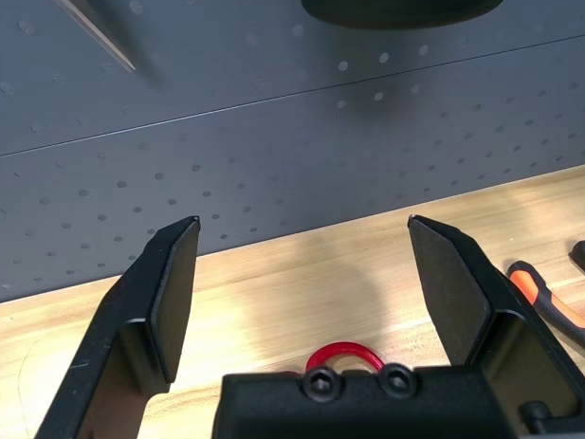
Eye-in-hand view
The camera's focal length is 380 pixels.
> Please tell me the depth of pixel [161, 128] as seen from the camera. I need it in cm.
approx. 20.5 centimetres
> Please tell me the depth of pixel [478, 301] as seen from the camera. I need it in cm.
approx. 8.7 centimetres
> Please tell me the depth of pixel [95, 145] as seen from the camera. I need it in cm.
approx. 20.4 centimetres
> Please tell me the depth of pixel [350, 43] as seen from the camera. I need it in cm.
approx. 19.5 centimetres
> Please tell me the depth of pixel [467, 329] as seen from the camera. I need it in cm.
approx. 9.1 centimetres
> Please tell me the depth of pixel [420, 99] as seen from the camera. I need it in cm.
approx. 23.4 centimetres
